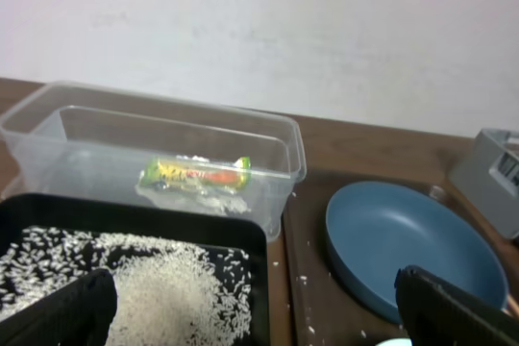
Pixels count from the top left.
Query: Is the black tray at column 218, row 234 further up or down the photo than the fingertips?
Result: The black tray at column 218, row 234 is further up in the photo.
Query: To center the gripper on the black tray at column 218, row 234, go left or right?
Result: Easy: left.
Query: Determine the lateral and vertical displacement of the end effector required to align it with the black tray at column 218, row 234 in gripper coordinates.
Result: You'd move 39 mm to the left and 142 mm down.
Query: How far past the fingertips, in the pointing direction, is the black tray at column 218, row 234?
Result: About 213 mm, forward only.
